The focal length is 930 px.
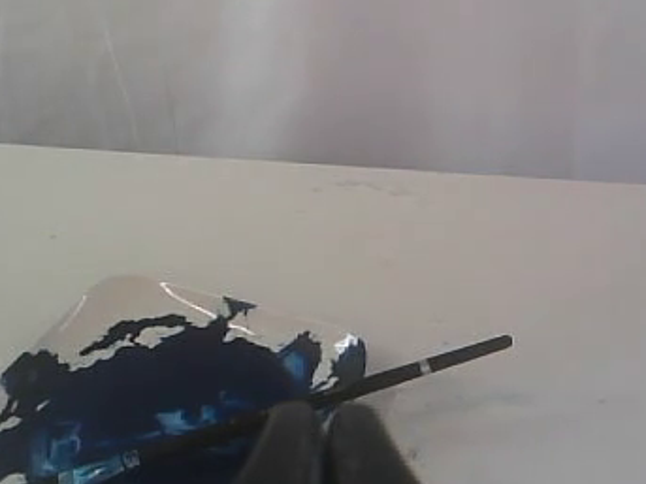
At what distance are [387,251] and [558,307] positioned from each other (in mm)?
143

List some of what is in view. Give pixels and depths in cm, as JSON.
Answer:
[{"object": "brush", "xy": [432, 368], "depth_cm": 58.4}]

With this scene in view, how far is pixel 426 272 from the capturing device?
71.3cm

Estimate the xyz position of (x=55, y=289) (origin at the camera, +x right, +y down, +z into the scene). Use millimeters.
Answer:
(-212, 37, 734)

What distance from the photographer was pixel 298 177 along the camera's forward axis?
836mm

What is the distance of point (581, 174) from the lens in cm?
85.7

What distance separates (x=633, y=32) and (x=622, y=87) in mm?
51

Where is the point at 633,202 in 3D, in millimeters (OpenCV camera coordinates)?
(253, -32, 761)

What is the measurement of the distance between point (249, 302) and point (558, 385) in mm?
234

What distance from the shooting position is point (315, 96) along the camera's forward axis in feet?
2.900

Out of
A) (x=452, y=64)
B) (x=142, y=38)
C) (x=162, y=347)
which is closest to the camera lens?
(x=162, y=347)

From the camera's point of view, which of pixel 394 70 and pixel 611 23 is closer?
pixel 611 23

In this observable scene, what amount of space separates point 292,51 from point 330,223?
0.615ft

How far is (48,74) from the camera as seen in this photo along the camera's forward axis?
99.6cm

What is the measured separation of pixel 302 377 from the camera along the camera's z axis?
2.043 feet

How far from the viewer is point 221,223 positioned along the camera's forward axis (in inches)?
31.12

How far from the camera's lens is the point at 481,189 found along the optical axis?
79.6cm

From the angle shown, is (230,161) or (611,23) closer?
(611,23)
